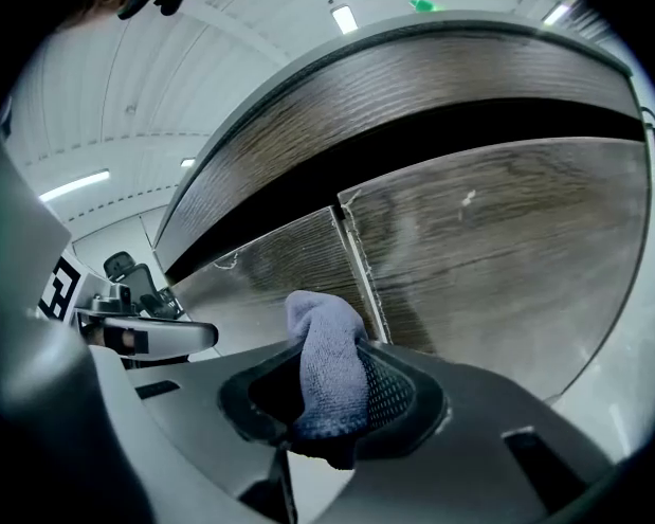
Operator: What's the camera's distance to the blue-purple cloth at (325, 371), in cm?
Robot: 7.1cm
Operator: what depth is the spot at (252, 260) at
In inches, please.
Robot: 5.4in
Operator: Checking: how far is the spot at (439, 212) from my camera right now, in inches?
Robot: 3.0in
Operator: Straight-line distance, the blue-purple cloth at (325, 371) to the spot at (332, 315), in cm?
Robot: 3.3cm
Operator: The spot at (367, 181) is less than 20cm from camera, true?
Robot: yes
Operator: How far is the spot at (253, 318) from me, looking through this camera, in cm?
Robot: 17.5cm
